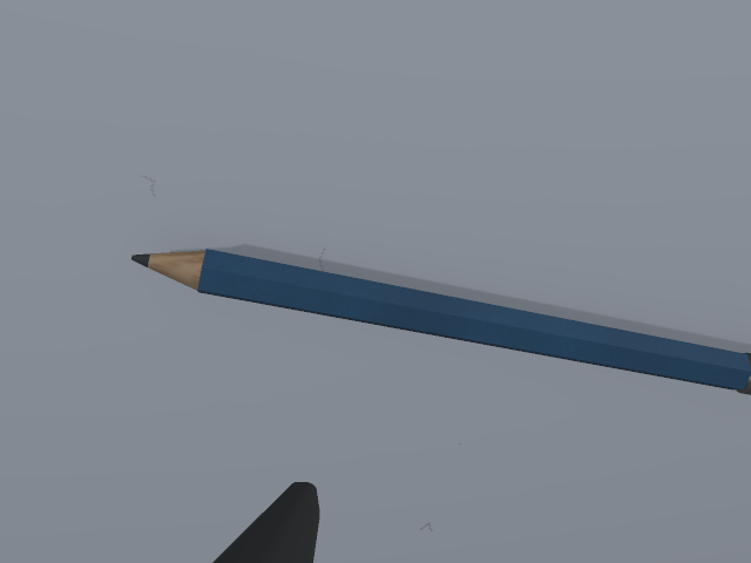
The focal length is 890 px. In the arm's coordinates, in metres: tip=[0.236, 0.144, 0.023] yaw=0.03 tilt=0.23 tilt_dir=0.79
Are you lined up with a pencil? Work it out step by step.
Pencil: at (475, 321)
Going straight down, the gripper lands at: (473, 279)
Offset right in the picture: about 0.000 m
Offset up in the picture: about -0.006 m
Picture right, in the arm's axes = (cos(yaw), sin(yaw)) = (cos(0.03), sin(0.03)) = (1.000, 0.030)
Picture up, in the arm's axes = (-sin(yaw), cos(yaw)) = (-0.030, 1.000)
Move = offset right * picture right + offset up * picture up = 0.000 * (1.000, 0.030) + (-0.006) * (-0.030, 1.000) = (0.000, -0.006) m
New position = tip + move = (0.236, 0.144) + (0.000, -0.006) = (0.236, 0.138) m
Length of the move = sqrt(0.000^2 + (-0.006)^2) = 0.006 m
Lined up (within 0.02 m)? 0.006 < 0.02, so yes
